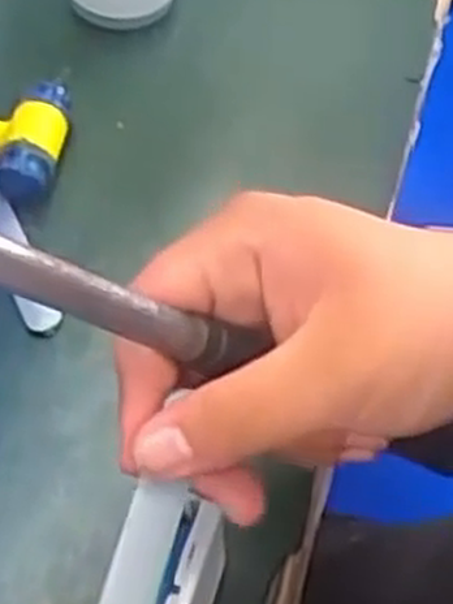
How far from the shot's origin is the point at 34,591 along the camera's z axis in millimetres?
362

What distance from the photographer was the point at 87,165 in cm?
48.2

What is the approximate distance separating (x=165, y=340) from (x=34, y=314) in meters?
0.148

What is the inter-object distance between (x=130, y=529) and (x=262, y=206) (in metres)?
0.101

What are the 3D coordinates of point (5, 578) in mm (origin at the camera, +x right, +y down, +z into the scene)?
(-76, 94, 364)

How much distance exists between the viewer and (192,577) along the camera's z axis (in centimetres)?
32.1

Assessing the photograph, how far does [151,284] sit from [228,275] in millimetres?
24

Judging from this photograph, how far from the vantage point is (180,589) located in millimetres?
319

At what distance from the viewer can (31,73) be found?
1.711 ft

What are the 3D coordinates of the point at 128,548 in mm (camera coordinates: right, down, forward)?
(-27, 68, 294)

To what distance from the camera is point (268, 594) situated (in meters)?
0.361

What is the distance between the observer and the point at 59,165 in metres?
0.471

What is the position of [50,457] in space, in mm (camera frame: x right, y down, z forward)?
(-66, 58, 397)

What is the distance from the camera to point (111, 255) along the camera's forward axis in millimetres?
465

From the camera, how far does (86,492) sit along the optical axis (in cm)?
38.8
